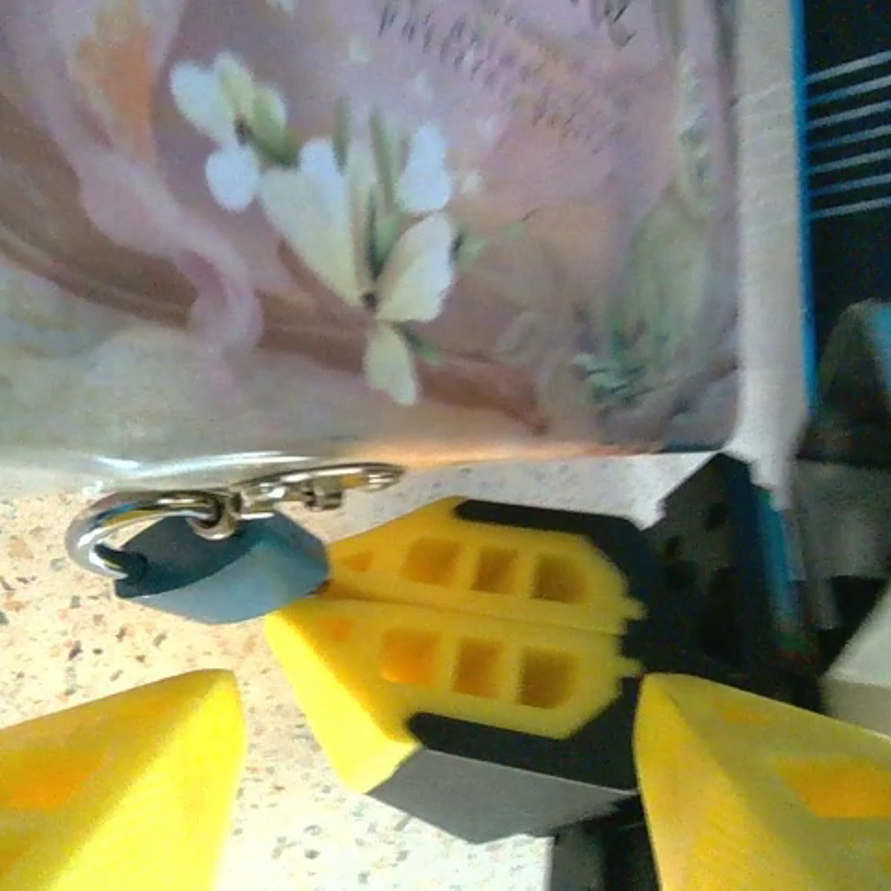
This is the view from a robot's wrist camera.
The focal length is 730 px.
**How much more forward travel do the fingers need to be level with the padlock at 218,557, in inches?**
0.4 inches.

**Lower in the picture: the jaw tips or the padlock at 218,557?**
The jaw tips.

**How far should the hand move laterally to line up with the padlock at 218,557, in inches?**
Left 1.2 inches.

